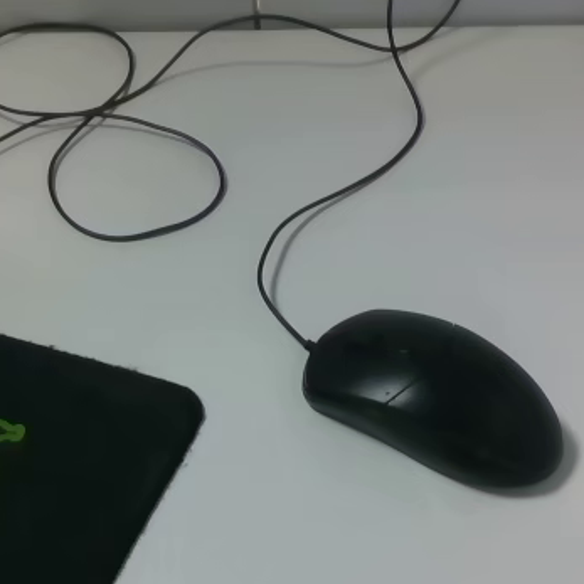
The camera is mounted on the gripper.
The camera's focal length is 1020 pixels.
Need to know how long the mouse at (406, 377) is before moving on. Tell me briefly.
=> Probably 11.0 centimetres.
I'm curious how wide the mouse at (406, 377) is. Tell me briefly.
=> Close to 5.9 centimetres.
In this picture, how far from the camera is the mouse at (406, 377)? Answer in a sentence.
=> That's 42.0 centimetres.
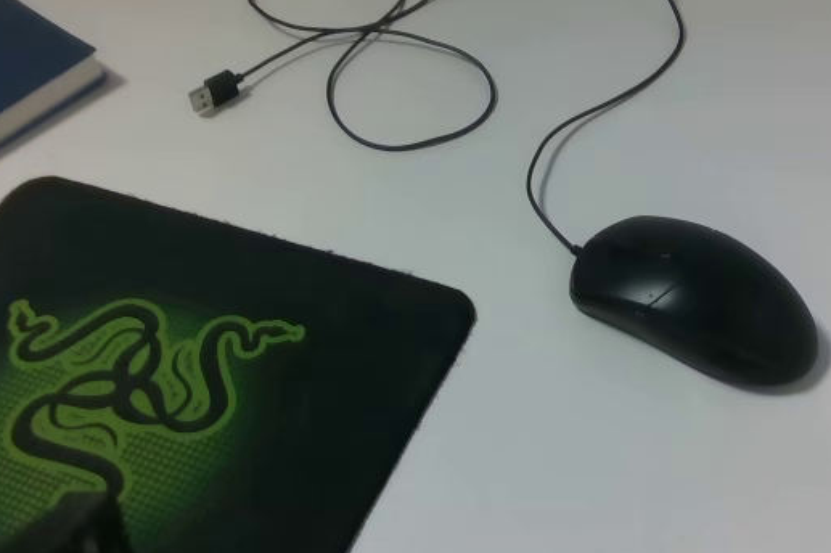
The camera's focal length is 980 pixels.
In this picture, how far from the camera is the notebook at (21, 69)? Answer in a sentence.
=> That's 58.9 centimetres.
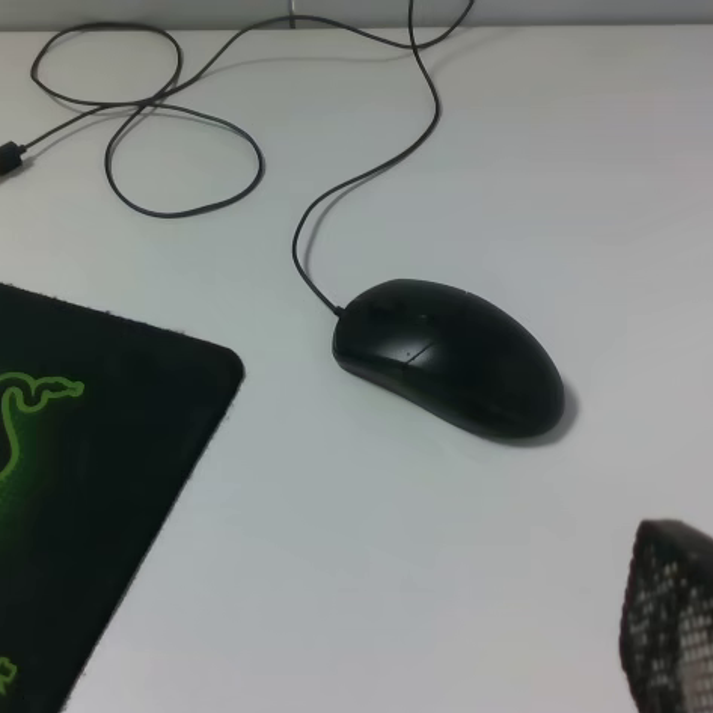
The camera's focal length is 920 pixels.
In this picture, how far from the camera is the mouse at (427, 339)? Answer in a sentence.
=> That's 42.1 centimetres.
